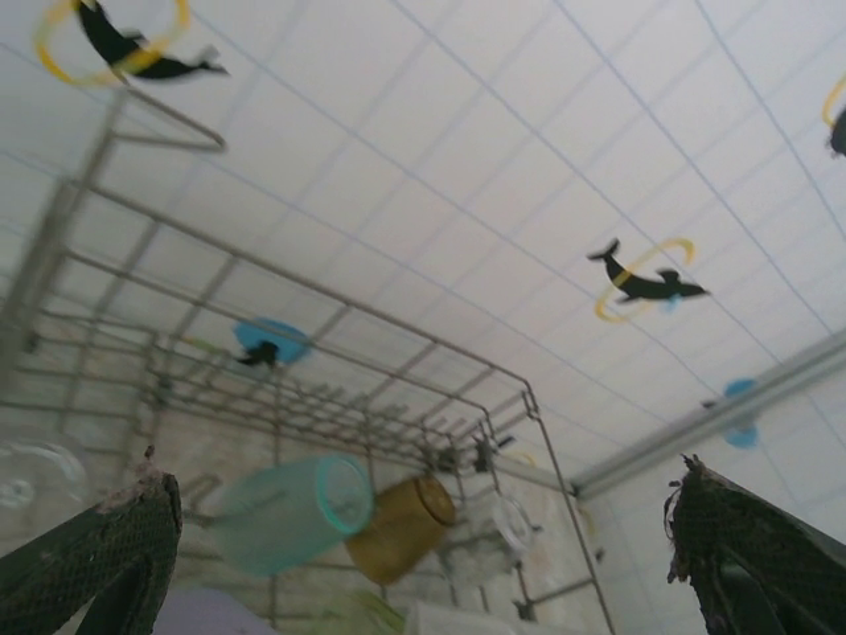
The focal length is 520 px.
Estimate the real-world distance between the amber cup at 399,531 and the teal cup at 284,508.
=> 11.4 centimetres.
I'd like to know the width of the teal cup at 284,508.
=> 7.2 centimetres.
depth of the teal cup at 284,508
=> 35.1 centimetres.
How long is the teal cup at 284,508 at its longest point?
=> 12.2 centimetres.
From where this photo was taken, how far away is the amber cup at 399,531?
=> 42.4 centimetres.
